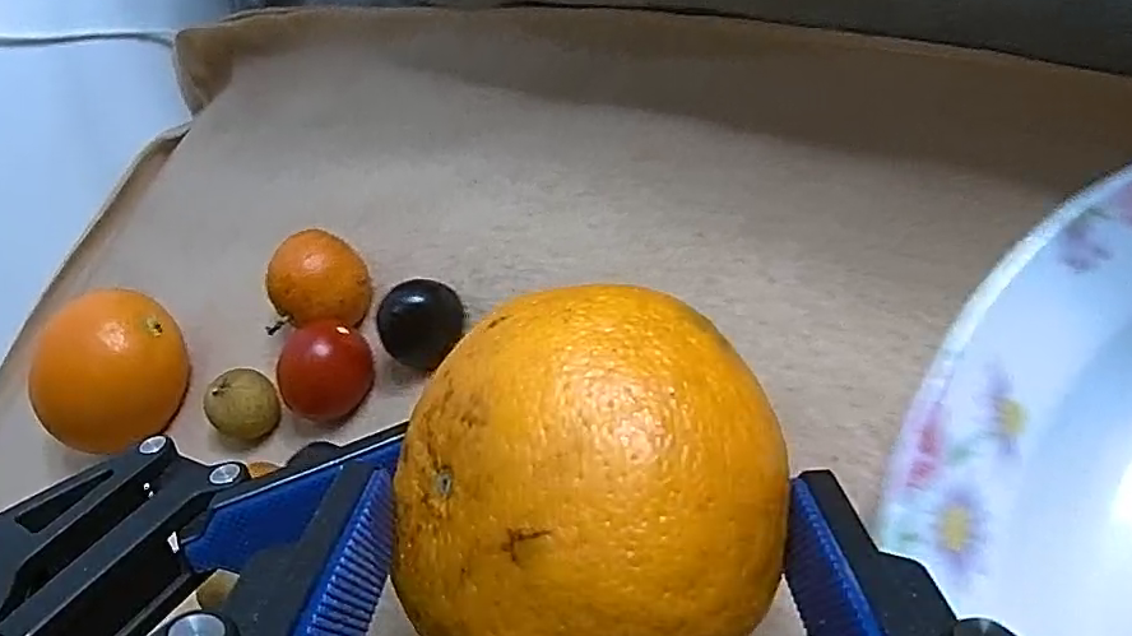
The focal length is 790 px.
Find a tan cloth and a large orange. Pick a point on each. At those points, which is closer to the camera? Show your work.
Tan cloth: at (817, 186), depth ≈ 20.6 cm
Large orange: at (590, 474), depth ≈ 9.9 cm
Depths: 9.9 < 20.6
Closer: large orange
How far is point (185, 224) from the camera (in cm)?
35.3
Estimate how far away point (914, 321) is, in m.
0.176
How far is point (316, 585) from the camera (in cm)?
8.5
